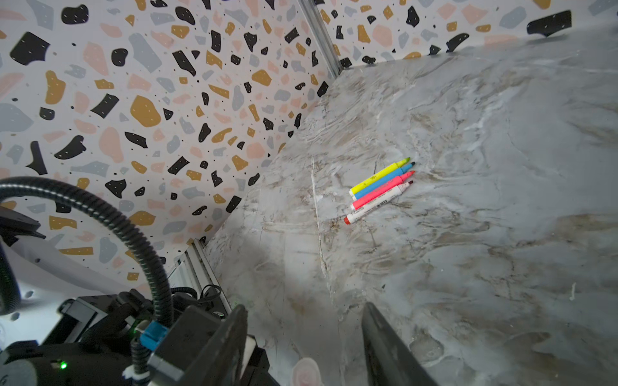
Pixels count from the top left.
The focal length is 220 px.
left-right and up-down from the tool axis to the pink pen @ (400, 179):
right by 17 centimeters, then down by 6 centimeters
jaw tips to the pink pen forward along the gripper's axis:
28 centimeters
